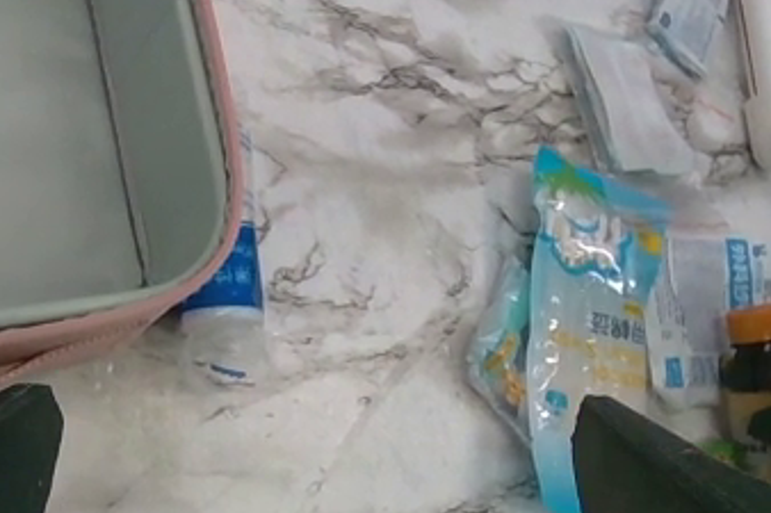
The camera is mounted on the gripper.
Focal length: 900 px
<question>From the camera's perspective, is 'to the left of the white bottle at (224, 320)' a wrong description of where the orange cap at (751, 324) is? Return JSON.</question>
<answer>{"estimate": "yes"}</answer>
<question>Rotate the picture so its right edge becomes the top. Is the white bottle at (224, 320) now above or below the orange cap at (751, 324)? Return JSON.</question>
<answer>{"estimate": "below"}</answer>
